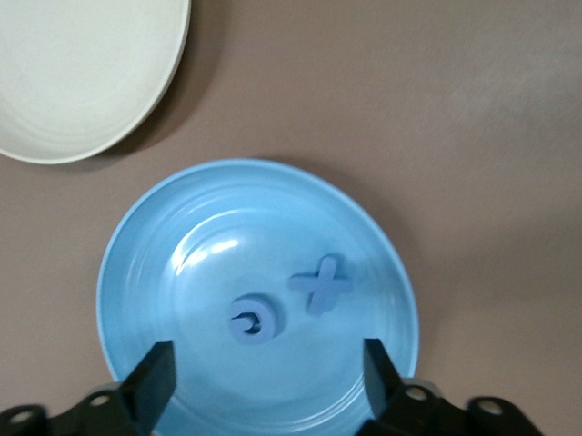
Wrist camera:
Relative to the camera, the spot at pixel (485, 180) sits at a depth of 19.3 cm.
Relative to the camera, the spot at pixel (295, 80) sits at a depth of 20.8 cm.
Relative to the camera, the spot at pixel (355, 247) sits at a depth of 20.0 cm.
Relative to the camera, the spot at pixel (476, 72) sits at a depth of 18.8 cm.
